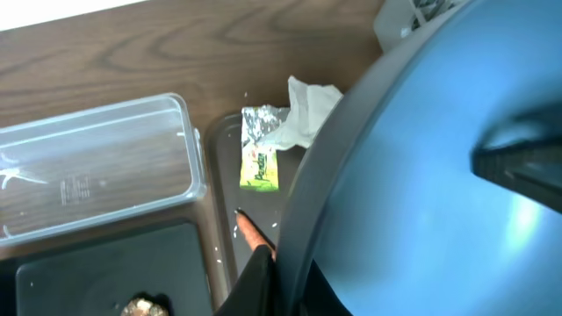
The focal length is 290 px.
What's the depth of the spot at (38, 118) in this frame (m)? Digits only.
0.437
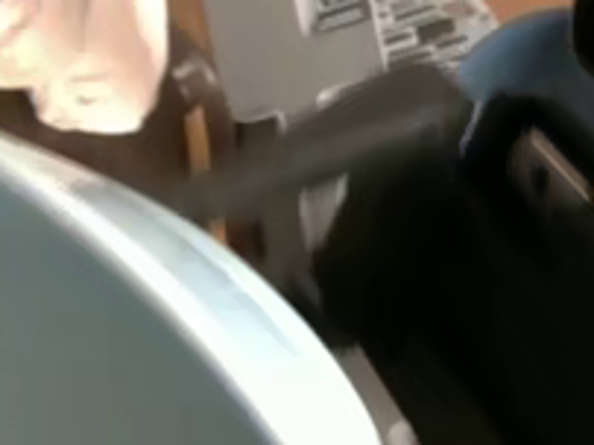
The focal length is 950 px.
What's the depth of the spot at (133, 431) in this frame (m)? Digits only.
0.106
